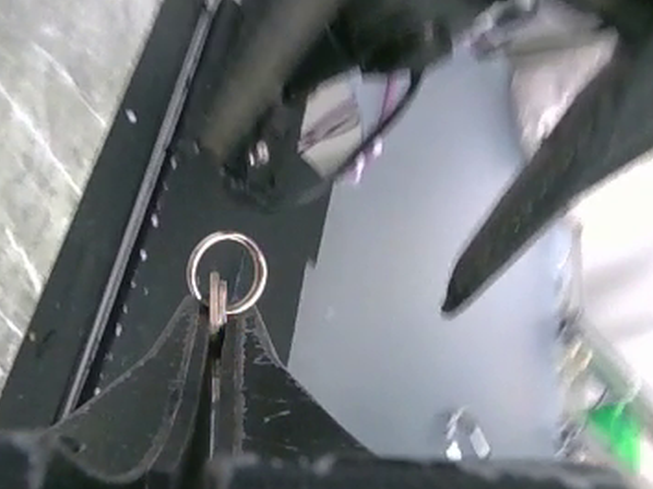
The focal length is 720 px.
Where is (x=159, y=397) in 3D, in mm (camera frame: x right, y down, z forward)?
(-21, 19, 91)

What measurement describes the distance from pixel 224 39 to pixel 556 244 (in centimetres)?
51.6

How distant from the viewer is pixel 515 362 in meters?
0.677

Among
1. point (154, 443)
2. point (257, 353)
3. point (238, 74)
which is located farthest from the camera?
point (238, 74)

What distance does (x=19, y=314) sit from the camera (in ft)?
0.972

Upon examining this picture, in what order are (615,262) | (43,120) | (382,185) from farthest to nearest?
1. (615,262)
2. (382,185)
3. (43,120)

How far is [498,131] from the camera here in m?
0.763

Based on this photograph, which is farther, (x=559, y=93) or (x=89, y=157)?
(x=559, y=93)

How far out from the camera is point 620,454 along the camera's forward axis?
0.815 metres

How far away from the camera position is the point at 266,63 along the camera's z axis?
0.456ft

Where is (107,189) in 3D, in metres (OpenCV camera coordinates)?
(-0.109, -0.027, 0.350)

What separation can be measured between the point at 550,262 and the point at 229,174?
19.49 inches

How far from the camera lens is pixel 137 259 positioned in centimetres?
35.3

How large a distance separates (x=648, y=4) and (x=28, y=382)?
0.261 meters

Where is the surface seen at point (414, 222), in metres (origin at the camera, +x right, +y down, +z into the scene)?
(0.067, -0.018, 0.578)

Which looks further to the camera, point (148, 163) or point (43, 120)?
point (148, 163)

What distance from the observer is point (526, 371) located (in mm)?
692

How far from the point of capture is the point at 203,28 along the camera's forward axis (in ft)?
1.423

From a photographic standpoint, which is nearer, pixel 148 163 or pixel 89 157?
pixel 89 157

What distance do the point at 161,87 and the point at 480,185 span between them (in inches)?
15.10

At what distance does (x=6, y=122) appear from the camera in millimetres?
309

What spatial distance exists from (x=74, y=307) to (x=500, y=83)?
59.9cm

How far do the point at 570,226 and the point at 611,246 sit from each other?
1.605ft
